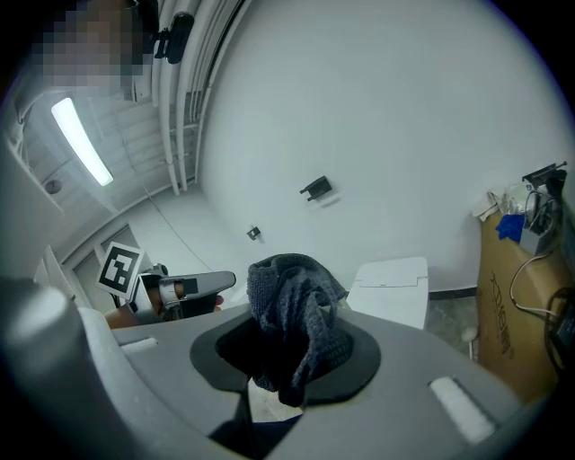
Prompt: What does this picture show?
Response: A wide-angle view from a gripper holding a dark bunched cloth in a white-walled room, with a second gripper-like device, a white box-like object and a cardboard box in view.

Prompt: Depth estimate for the point at x=295, y=302, please.
Response: Looks like 0.07m.

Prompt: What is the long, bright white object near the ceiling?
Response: It is a light fixture that is switched on.

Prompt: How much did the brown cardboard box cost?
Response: The photo can't tell.

